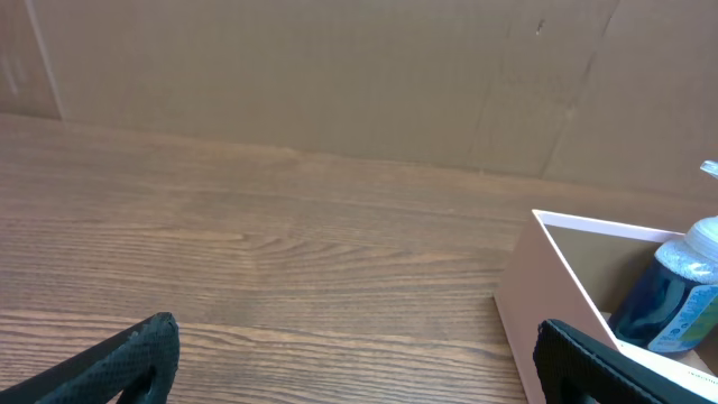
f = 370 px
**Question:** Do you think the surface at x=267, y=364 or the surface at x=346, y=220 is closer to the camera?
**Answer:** the surface at x=267, y=364

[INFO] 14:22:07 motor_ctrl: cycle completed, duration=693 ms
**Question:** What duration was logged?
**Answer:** The logged duration was 693 ms.

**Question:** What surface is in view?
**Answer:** It is a brown surface with a wood-grain pattern.

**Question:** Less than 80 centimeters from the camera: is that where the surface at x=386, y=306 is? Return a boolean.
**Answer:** true

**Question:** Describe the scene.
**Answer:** A mostly empty wood-grain surface stretches across the view, with a plain brown cardboard-like panel behind it. On the right is an open pale box holding a bottle with dark blue contents and a whitish cap. Two dark gripper fingers reach in from the bottom edge.

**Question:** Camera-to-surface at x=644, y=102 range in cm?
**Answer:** 58.5 centimeters

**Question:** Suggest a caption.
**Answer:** Bottle in an open box on a wood-grain surface

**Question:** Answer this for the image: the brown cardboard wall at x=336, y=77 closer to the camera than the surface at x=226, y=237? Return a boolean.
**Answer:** false

